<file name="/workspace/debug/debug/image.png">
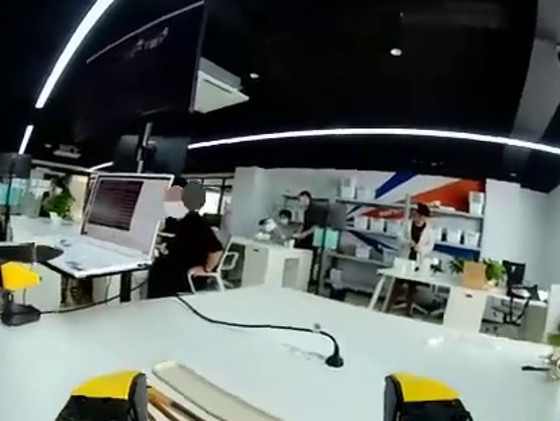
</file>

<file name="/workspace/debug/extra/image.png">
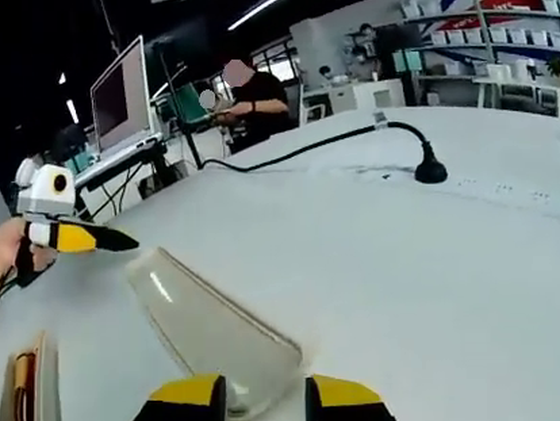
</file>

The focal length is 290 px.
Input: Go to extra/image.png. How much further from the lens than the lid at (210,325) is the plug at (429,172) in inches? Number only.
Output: 3.9
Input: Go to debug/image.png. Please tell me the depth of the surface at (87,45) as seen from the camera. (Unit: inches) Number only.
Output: 81.5
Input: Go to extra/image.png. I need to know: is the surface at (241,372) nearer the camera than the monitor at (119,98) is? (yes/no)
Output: yes
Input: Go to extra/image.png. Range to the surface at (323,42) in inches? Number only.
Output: 186.3
